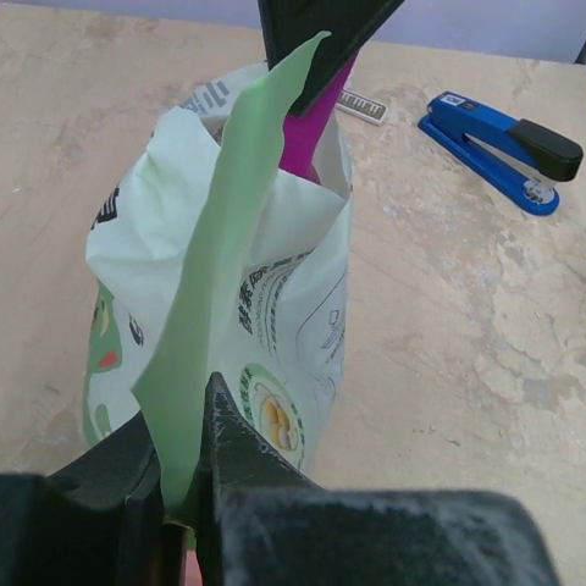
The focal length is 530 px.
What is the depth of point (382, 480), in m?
0.368
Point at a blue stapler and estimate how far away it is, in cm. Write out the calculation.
Pixel: (459, 121)
Opposite edges: (427, 115), (560, 181)
Size in pixels = sqrt((560 - 427)**2 + (181 - 115)**2) = 148 px
Physical size ~ 14.0 cm
Distance = focal length * physical size / size in pixels = 530 * 14.0 / 148 = 50.1 cm
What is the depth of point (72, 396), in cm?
40.2
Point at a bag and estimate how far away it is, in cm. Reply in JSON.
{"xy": [272, 341], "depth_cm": 23.7}
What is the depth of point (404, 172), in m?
0.506
